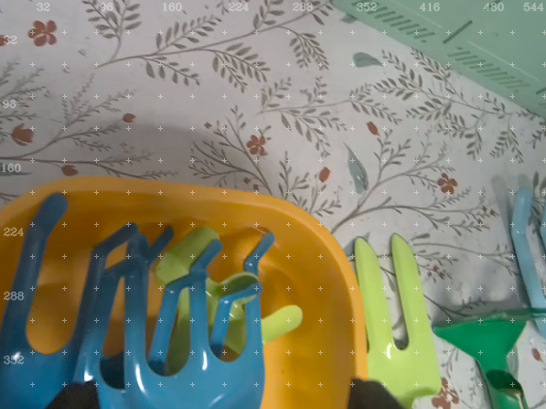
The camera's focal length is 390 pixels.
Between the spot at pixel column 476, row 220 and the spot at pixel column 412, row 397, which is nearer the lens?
The spot at pixel column 412, row 397
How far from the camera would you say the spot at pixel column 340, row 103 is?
0.277 meters
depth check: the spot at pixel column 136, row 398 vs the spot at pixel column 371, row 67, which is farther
The spot at pixel column 371, row 67
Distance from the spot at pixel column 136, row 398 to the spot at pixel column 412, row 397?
0.166 meters
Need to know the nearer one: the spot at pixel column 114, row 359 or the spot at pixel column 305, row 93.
The spot at pixel column 114, row 359
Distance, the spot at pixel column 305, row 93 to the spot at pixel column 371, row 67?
0.058 meters
